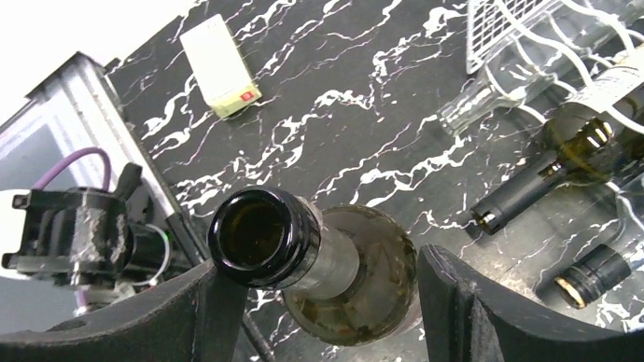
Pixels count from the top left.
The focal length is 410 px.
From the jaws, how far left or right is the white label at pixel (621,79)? To be in line with the white label at pixel (621,79), the fingertips should slide 21.3 cm to the right.
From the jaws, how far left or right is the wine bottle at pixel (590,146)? To be in line with the wine bottle at pixel (590,146), the fingertips should slide 19.2 cm to the right.
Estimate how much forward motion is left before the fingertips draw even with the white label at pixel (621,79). Counting only the direction the gripper points, the white label at pixel (621,79) is ahead of the jaw tips by 18.6 cm.
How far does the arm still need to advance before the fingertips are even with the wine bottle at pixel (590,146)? The wine bottle at pixel (590,146) lies ahead of the gripper tips, along the gripper axis, by 15.2 cm.
